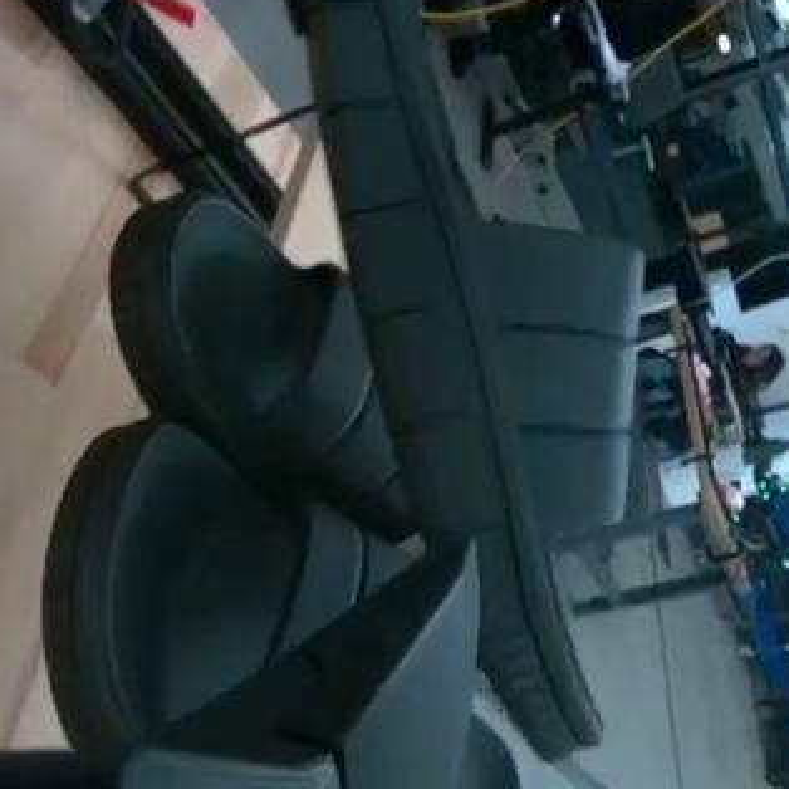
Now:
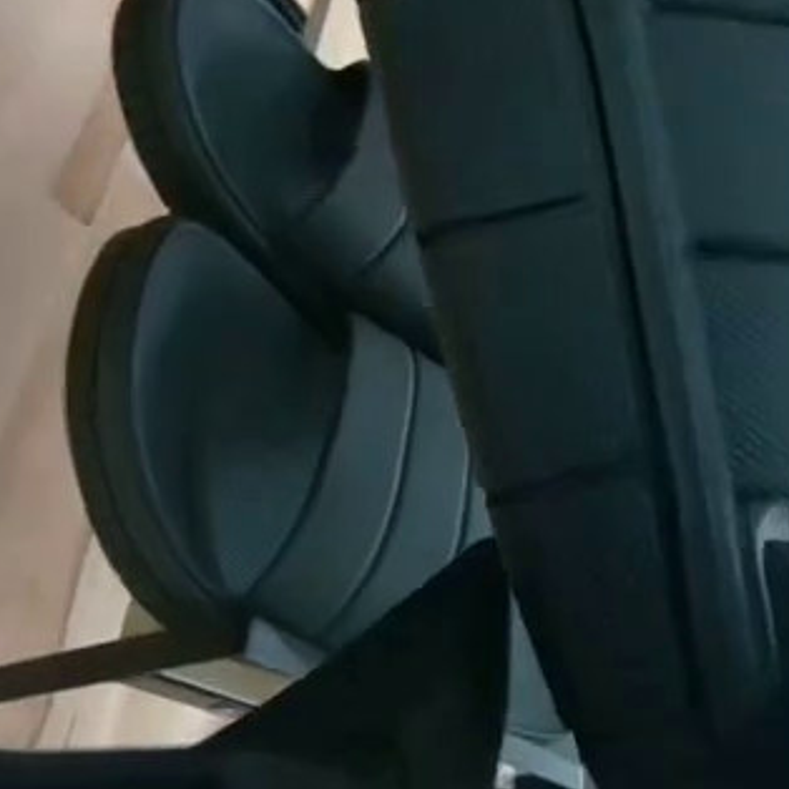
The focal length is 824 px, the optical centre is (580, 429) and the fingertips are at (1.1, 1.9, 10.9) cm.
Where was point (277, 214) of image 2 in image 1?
[247, 411]
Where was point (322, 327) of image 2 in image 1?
[280, 510]
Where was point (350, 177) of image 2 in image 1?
[317, 370]
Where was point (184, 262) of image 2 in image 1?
[163, 460]
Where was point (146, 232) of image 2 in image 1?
[131, 433]
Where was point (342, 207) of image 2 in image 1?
[308, 396]
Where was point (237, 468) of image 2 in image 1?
[197, 645]
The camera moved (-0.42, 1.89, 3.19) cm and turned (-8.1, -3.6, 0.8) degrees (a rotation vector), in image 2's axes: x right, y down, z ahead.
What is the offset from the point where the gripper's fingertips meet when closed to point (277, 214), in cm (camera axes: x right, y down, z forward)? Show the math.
Same point in image 1: (247, 411)
Lens distortion: small
Corrected for the turn = (247, 411) rotated by (8.1, 3.6, -0.8) degrees = (301, 299)
Shift in y = 299 - 214 = 85 px
Pixels from centre = 299 - 429 = -130 px
Depth = (focal length * move down - pixels from centre * move ahead) / shift = (824 * 1.89 - (-130) * 3.19) / 85 = (1557.36 - (-414.7)) / 85 = 1972.06 / 85 = 23.2 cm
Right of the camera = (x - centre x) * depth / focal length = (277 - 580) * 23.2 / 824 = -8.5 cm
Down from the camera = (y - centre y) * depth / focal length = (214 - 429) * 23.2 / 824 = -6.1 cm
From the fingertips = (right, down, depth) - fingertips = (-8.5, -6.1, 23.2) - (1.1, 1.9, 10.9) = (-9.6, -8.0, 12.3) cm
Is that point where the fingertips would close? no
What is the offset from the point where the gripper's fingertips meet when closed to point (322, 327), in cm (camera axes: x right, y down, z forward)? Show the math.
Same point in image 1: (280, 510)
Lens distortion: small
Corrected for the turn = (280, 510) rotated by (8.1, 3.6, -0.8) degrees = (339, 396)
Shift in y = 396 - 327 = 69 px
Pixels from centre = 396 - 429 = -33 px
Depth = (focal length * move down - pixels from centre * move ahead) / shift = (824 * 1.89 - (-33) * 3.19) / 69 = (1557.36 - (-105.27)) / 69 = 1662.63 / 69 = 24.1 cm
Right of the camera = (x - centre x) * depth / focal length = (322 - 580) * 24.1 / 824 = -7.5 cm
Down from the camera = (y - centre y) * depth / focal length = (327 - 429) * 24.1 / 824 = -3.0 cm
From the fingertips = (right, down, depth) - fingertips = (-7.5, -3.0, 24.1) - (1.1, 1.9, 10.9) = (-8.6, -4.9, 13.2) cm
Is that point where the fingertips would close? no
